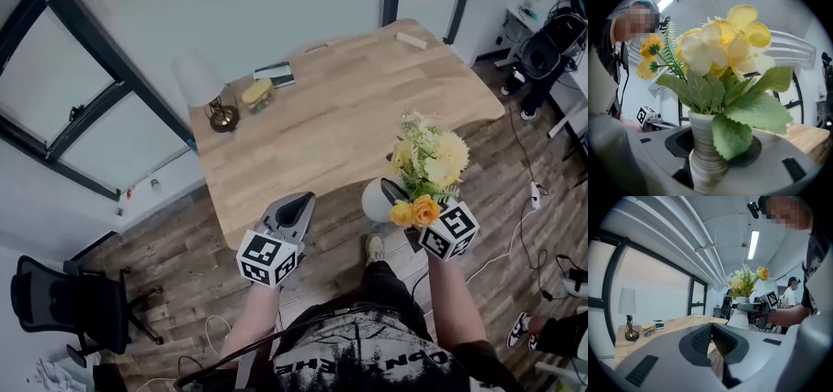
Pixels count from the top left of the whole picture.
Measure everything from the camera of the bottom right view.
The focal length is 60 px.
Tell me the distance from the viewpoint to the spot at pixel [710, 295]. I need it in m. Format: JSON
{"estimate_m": 2.3}
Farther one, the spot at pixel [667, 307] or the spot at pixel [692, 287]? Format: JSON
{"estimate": "spot at pixel [692, 287]"}
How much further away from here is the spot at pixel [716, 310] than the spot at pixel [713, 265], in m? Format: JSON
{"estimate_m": 1.2}
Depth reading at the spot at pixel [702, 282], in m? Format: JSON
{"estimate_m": 2.1}
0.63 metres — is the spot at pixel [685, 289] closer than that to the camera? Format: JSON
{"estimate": false}
